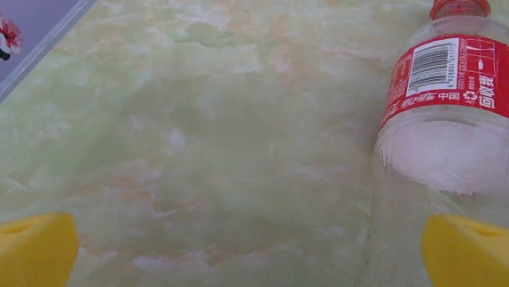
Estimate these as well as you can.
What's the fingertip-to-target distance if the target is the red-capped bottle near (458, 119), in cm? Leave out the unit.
9.2

